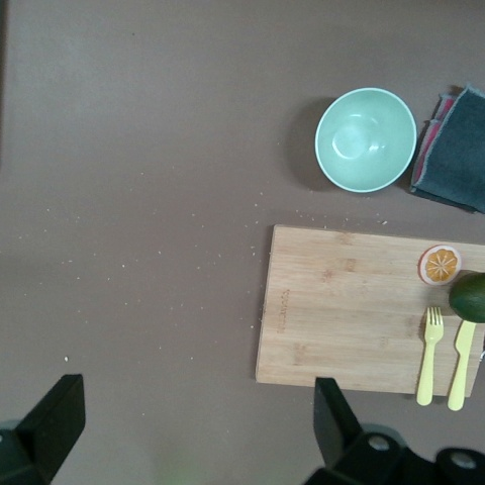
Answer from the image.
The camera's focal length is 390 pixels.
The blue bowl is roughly 11.9 centimetres across.
